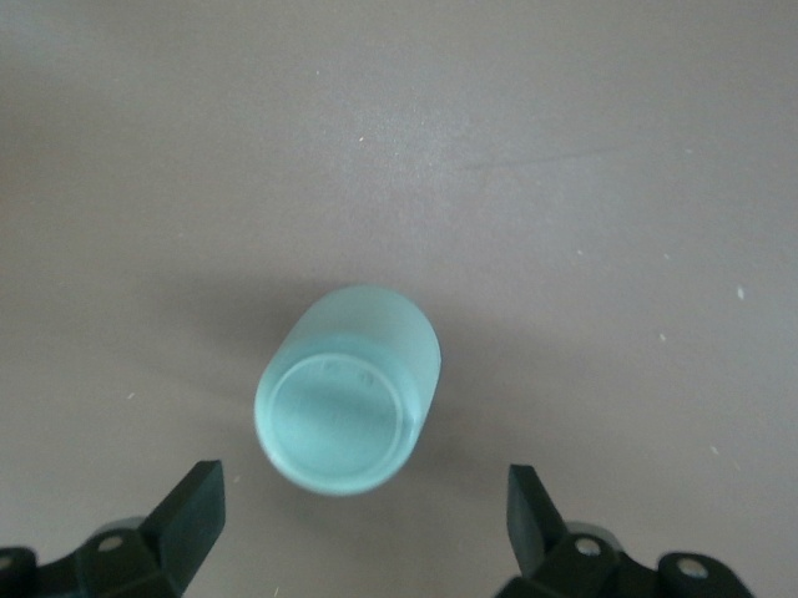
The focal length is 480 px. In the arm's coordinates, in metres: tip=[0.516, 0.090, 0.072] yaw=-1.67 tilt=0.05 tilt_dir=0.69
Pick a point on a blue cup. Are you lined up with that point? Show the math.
Blue cup: at (350, 379)
Spot straight below the gripper: (370, 476)
Error right in the image ≈ -0.004 m
Error up in the image ≈ 0.036 m
Image right, in the arm's axes = (cos(yaw), sin(yaw)) = (cos(-1.67), sin(-1.67)) = (-0.099, -0.995)
Image up, in the arm's axes = (-sin(yaw), cos(yaw)) = (0.995, -0.099)
Move = error right × image right + error up × image up = -0.004 × (-0.099, -0.995) + 0.036 × (0.995, -0.099) = (0.036, 0.000) m
Goal = tip + move = (0.516, 0.090) + (0.036, 0.000) = (0.552, 0.090) m
Length of the move = √(0.036² + 0.000²) = 0.036 m
Lined up (within 0.02 m)? 0.036 ≥ 0.02, so no
